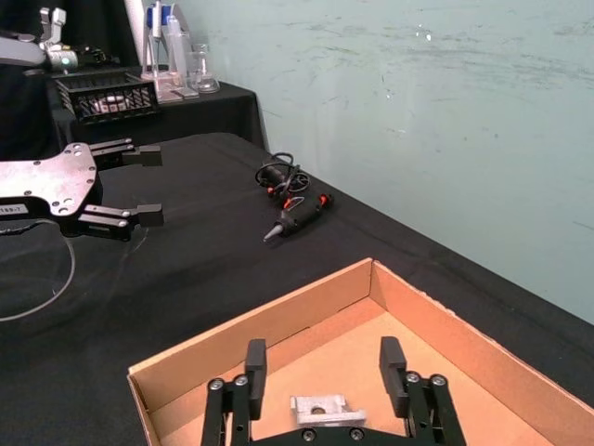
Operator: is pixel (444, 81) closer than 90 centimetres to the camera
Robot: yes
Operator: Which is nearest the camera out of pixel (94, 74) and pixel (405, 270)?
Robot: pixel (405, 270)
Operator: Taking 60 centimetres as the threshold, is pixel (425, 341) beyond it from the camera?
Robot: no
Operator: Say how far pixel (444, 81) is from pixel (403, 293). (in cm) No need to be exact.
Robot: ~50 centimetres
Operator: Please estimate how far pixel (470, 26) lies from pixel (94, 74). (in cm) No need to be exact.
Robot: ~104 centimetres
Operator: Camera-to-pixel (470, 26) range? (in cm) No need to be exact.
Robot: ~58 centimetres
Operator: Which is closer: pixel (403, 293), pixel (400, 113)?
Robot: pixel (403, 293)
